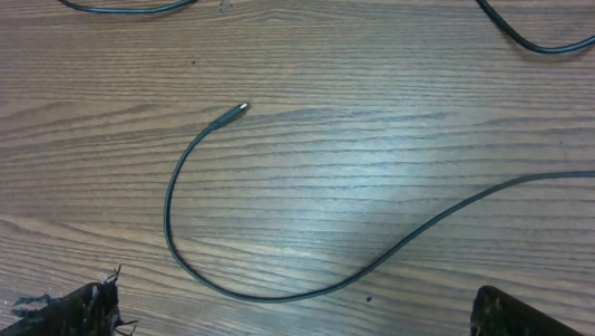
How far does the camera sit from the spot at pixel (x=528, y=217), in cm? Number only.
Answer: 26.7
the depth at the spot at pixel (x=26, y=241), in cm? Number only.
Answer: 35.6
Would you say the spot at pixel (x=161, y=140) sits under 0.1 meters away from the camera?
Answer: No
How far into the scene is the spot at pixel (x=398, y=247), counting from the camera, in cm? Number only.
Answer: 28.3
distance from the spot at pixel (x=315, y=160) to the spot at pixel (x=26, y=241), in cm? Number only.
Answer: 30.1
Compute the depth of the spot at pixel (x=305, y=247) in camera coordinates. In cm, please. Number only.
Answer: 29.9
